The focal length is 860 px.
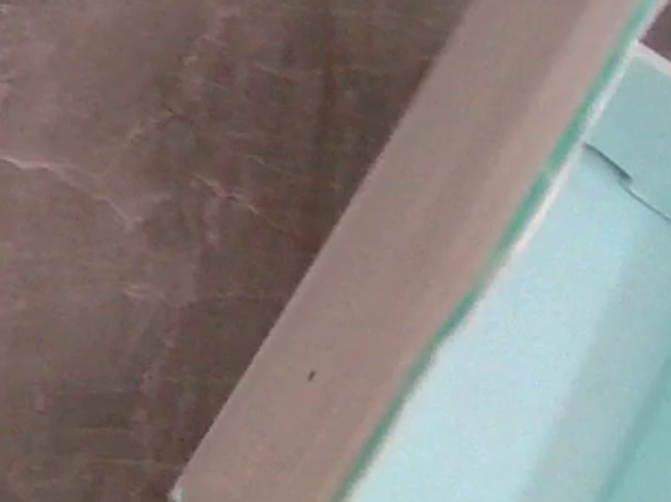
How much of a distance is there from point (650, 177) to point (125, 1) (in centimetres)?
15.1

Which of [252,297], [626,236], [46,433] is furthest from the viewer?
[626,236]

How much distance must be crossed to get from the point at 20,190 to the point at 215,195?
5.0 centimetres

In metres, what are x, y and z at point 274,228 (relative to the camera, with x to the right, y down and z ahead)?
(-0.017, -0.006, 0.230)

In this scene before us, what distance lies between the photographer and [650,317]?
0.25 metres

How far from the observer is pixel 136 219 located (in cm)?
21.9

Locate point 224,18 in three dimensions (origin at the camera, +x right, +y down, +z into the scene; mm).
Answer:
(-31, -64, 238)

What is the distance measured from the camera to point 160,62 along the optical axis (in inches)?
9.03

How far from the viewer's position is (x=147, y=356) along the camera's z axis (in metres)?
0.21

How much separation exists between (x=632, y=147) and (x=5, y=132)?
16.7cm

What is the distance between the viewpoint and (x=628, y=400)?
244 mm

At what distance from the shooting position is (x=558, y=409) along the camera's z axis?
23.8cm

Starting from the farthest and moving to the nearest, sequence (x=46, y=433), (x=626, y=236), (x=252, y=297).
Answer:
(x=626, y=236) → (x=252, y=297) → (x=46, y=433)

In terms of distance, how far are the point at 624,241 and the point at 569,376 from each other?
0.139ft

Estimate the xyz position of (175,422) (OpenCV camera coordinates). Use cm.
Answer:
(-4.0, 4.3, 21.1)

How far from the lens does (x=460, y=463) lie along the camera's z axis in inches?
8.92

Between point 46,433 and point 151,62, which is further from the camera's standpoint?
point 151,62

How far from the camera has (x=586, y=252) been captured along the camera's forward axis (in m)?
0.25

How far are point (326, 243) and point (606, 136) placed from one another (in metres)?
0.09

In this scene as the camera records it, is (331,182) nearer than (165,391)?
No

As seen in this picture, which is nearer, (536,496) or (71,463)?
(71,463)

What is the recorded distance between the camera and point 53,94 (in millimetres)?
218

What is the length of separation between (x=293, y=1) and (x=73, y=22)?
62mm
